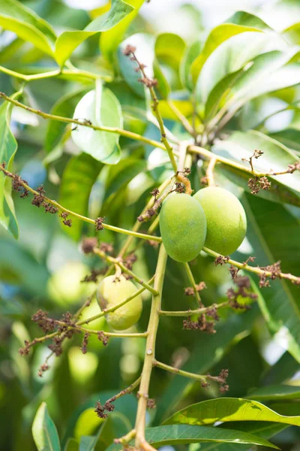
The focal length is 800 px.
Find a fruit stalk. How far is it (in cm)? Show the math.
Location: (150, 351)
Endpoints: (138, 447), (162, 244)
Span in the image = √((162 − 138)² + (447 − 244)²) = 204 px
Real span ≈ 17.5 cm
Depth = focal length × real span / span in the image = 800 × 17.5 / 204 = 68.6 cm
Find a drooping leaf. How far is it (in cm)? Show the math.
Location: (78, 189)
Endpoints: (70, 236), (84, 153)
Span in the image = √((84 − 70)² + (236 − 153)²) = 84 px
Real span ≈ 10.7 cm
Depth = focal length × real span / span in the image = 800 × 10.7 / 84 = 101.9 cm
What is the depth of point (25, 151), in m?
1.283
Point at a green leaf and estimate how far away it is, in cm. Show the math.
Location: (205, 358)
Endpoints: (154, 421), (253, 307)
Span in the image = √((253 − 154)² + (421 − 307)²) = 151 px
Real span ≈ 19.0 cm
Depth = focal length × real span / span in the image = 800 × 19.0 / 151 = 100.7 cm
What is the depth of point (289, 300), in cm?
88.7
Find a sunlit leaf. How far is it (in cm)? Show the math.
Location: (197, 437)
Endpoints: (112, 446), (275, 447)
Span in the image = √((275 − 112)² + (447 − 446)²) = 163 px
Real span ≈ 15.5 cm
Depth = focal length × real span / span in the image = 800 × 15.5 / 163 = 76.1 cm
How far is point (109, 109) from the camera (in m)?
0.879
